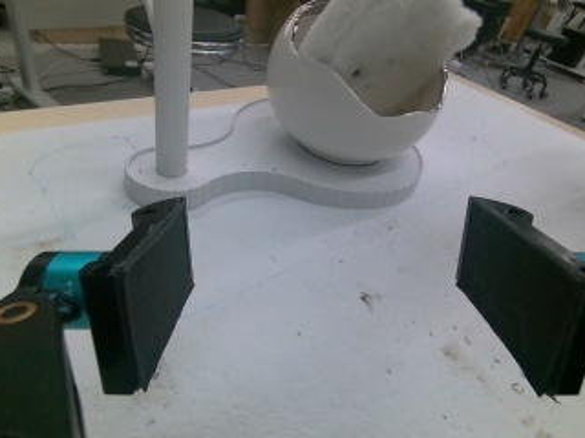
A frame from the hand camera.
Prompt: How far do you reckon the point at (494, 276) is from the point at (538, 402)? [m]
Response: Around 0.145 m, point to point.

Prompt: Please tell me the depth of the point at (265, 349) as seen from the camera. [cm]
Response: That's 18.7 cm.

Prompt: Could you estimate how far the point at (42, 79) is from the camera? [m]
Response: I'd estimate 1.730 m.

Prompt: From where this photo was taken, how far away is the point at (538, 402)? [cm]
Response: Roughly 19.2 cm.

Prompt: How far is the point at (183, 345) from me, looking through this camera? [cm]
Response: Looks like 18.0 cm.

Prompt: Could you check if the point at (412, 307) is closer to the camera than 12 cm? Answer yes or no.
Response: No.

